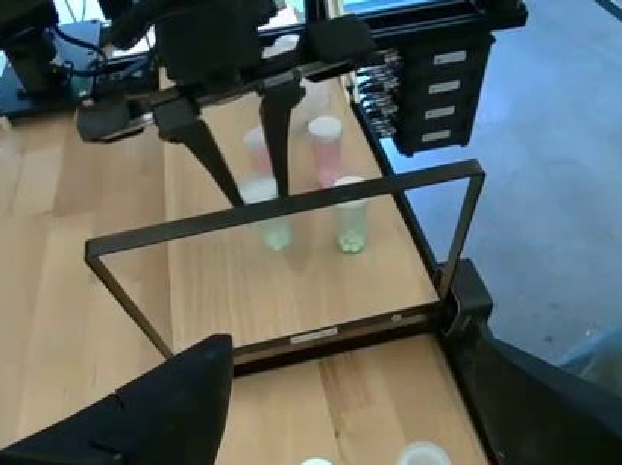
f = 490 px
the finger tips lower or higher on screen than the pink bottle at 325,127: Lower.
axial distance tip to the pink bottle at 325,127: 318 millimeters.
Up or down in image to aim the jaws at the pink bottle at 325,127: Up.
